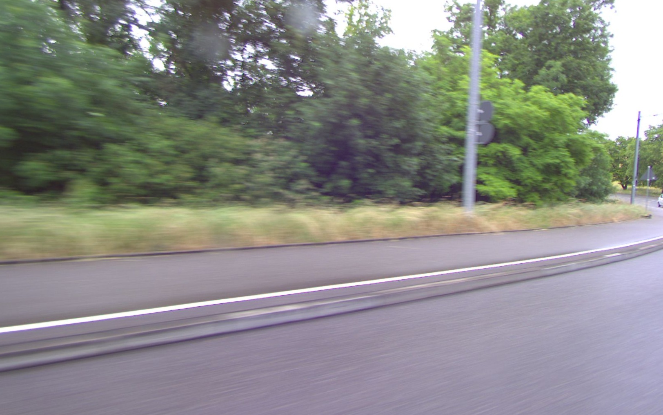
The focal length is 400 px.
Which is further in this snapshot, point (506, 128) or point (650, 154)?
point (650, 154)

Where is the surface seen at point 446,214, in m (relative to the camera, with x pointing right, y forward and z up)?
(3.09, 10.69, -0.16)

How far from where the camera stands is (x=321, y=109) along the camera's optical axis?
1105cm

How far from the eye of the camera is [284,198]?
1132 cm

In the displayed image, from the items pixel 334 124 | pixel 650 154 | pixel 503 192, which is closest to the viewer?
pixel 334 124

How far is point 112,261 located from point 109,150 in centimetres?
399

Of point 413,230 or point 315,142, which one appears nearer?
point 413,230

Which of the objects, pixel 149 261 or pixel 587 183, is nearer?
pixel 149 261

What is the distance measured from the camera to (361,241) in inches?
343

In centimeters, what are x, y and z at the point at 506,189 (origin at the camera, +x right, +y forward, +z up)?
(667, 1516, 64)

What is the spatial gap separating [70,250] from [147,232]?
1.13 metres

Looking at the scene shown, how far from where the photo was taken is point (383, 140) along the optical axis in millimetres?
12007

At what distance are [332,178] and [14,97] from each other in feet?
24.8

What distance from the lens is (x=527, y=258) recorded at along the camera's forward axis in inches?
316

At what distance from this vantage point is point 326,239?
8.41 meters

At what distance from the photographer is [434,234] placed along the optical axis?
10170 mm

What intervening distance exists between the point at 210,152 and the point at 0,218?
5191 mm

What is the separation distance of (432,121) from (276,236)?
8.73m

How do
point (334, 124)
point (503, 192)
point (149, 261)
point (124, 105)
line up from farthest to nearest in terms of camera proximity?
point (503, 192) > point (334, 124) > point (124, 105) > point (149, 261)

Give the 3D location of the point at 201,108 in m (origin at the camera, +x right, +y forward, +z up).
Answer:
(-5.58, 17.22, 4.09)

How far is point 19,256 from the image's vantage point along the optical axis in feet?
19.4

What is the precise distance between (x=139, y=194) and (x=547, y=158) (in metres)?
14.5

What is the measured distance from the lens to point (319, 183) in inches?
508
